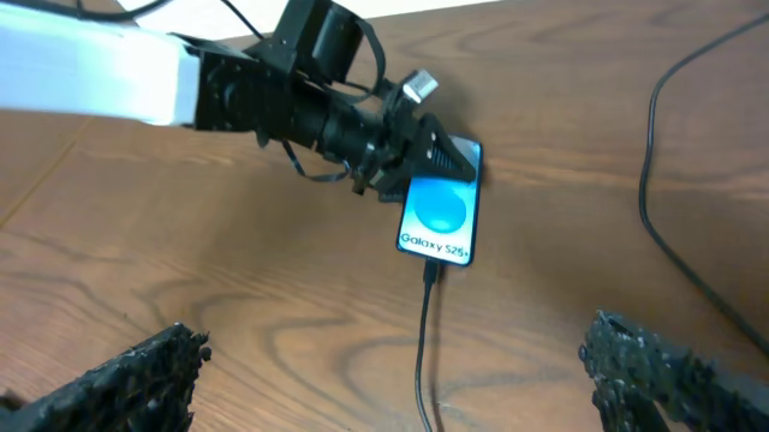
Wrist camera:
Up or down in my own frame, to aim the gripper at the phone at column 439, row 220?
Move down.
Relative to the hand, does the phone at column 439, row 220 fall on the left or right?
The phone at column 439, row 220? right.
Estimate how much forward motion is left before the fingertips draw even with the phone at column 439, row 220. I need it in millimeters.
Close to 284 millimeters.
